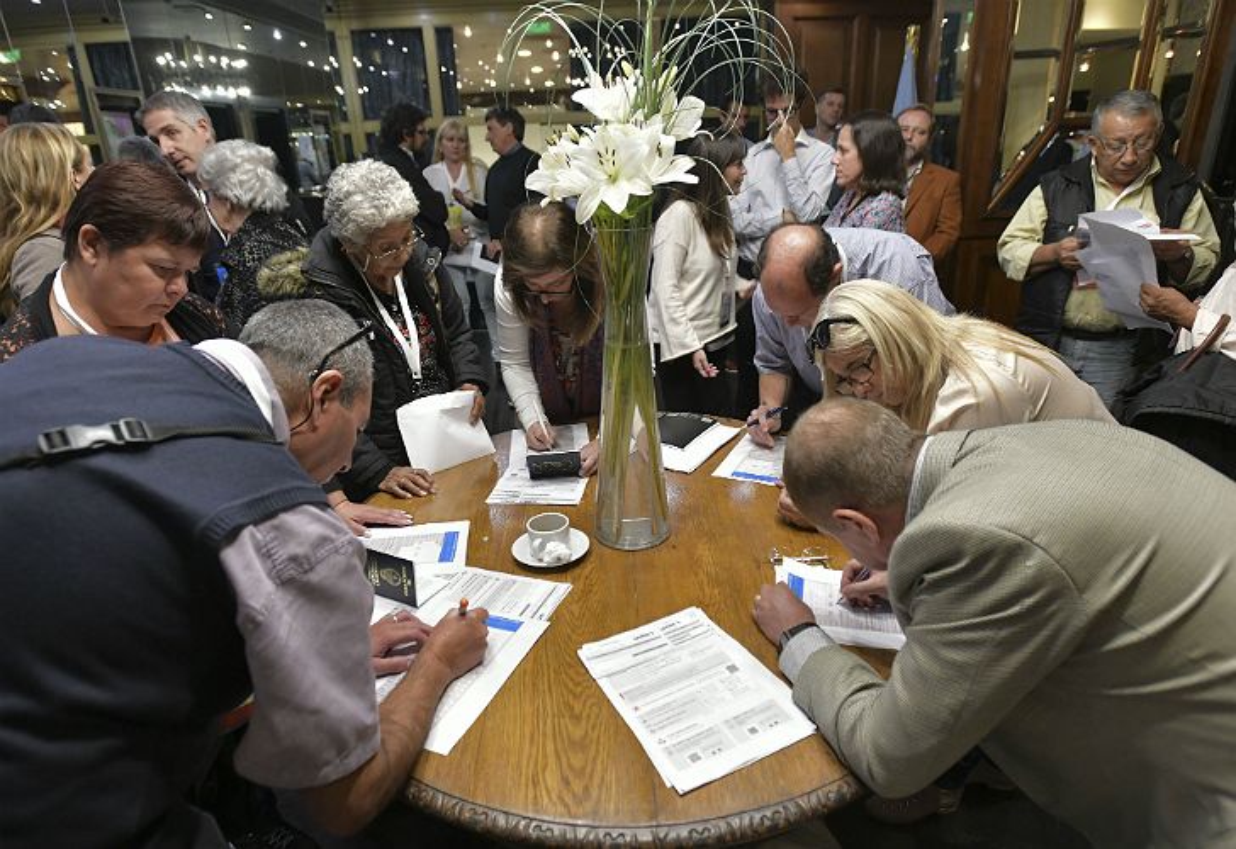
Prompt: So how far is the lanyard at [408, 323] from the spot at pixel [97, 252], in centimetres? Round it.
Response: I get 63 centimetres.

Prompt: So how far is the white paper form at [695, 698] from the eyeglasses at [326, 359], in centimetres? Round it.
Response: I get 64 centimetres.

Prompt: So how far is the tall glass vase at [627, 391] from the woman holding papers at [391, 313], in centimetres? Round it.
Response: I get 78 centimetres.

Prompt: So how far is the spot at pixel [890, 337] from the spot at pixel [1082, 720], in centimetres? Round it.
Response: I get 64 centimetres.

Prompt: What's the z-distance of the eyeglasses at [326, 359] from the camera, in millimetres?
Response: About 1120 millimetres.

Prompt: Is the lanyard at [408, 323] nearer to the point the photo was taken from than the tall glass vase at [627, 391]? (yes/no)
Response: no

